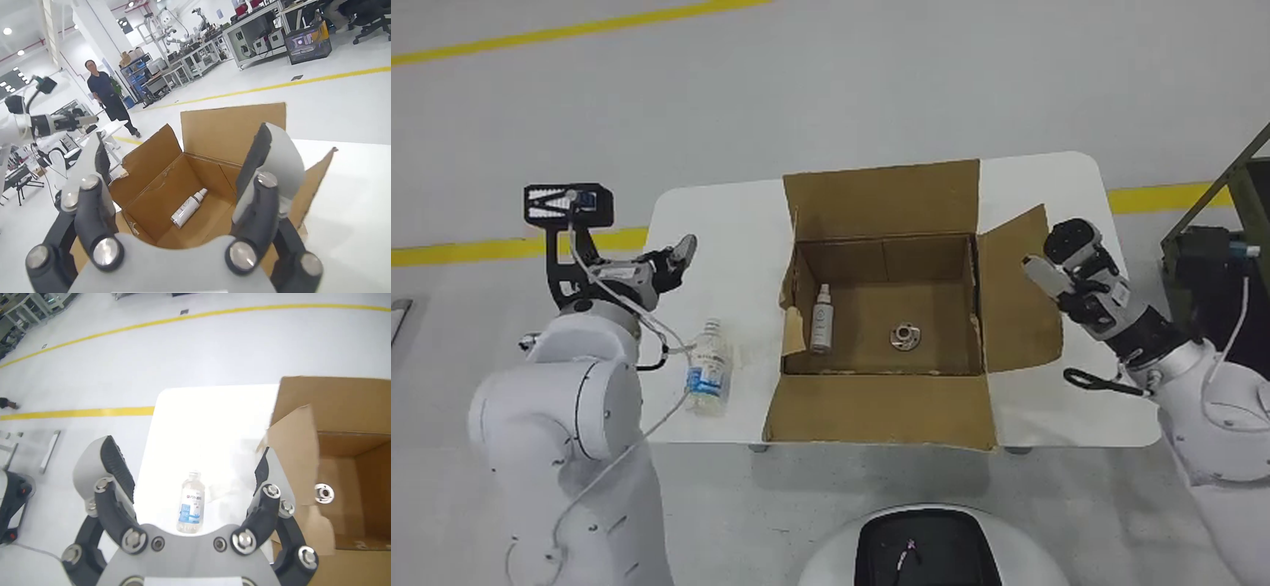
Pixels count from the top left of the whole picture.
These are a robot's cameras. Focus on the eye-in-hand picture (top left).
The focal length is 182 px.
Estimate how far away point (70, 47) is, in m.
6.66
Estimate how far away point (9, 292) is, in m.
1.61
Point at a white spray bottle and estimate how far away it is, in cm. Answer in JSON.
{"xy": [189, 208], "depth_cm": 51.2}
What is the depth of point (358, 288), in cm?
23.4
